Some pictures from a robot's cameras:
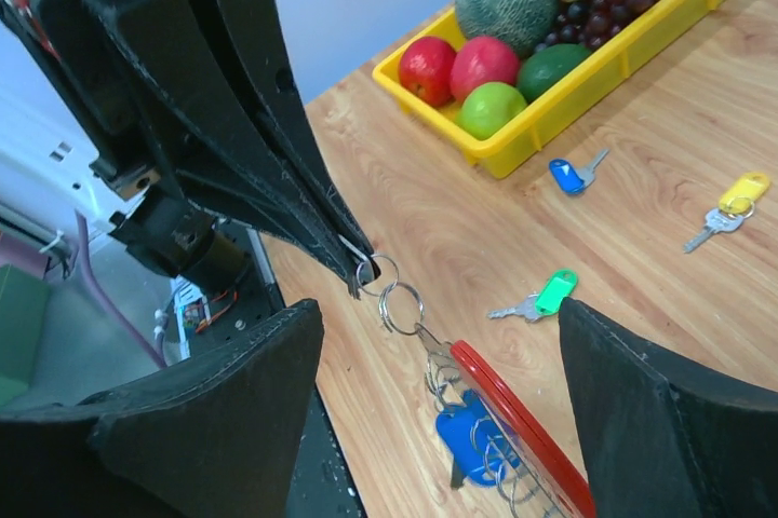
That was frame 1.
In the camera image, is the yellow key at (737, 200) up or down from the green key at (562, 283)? up
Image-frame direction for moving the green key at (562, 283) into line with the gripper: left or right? left
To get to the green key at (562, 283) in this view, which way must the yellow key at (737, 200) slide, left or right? left
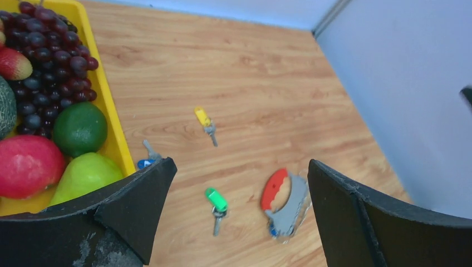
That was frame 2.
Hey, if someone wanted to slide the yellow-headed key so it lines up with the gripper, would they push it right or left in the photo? right
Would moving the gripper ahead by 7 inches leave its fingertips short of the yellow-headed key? yes
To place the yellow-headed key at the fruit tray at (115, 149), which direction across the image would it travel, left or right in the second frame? left
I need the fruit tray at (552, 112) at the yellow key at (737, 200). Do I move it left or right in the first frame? right
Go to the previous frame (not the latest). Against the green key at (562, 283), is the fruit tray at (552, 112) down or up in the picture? up
